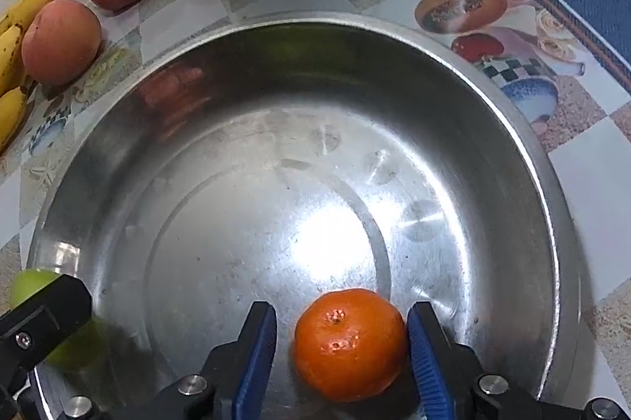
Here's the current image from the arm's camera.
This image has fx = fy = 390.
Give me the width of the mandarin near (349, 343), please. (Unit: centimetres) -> 3.6
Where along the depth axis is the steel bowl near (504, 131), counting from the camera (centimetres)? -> 11.9
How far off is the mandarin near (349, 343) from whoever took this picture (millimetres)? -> 106
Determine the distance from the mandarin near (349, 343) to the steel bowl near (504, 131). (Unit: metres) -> 0.084
